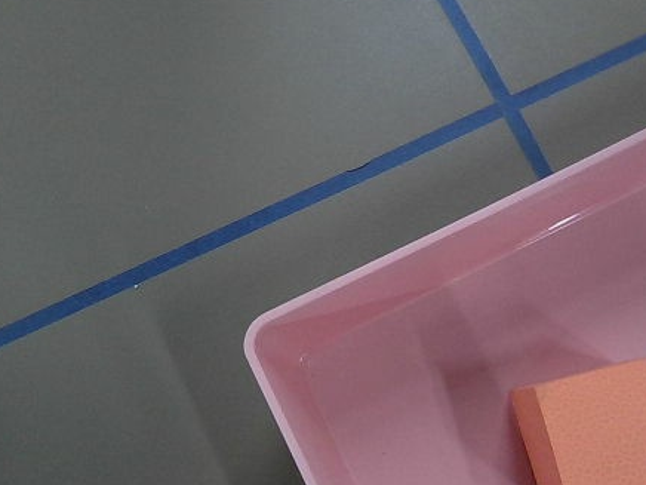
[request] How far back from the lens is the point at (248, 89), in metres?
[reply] About 0.432 m from the camera.
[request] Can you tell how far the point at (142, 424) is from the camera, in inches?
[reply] The camera is 15.3 in from the point at (142, 424).
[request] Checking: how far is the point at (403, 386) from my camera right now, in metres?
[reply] I'd estimate 0.379 m.
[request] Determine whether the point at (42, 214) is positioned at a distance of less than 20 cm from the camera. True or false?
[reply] False.
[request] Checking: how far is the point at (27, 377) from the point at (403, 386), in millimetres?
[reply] Just about 216 mm.
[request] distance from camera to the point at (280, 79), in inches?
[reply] Approximately 17.0 in.
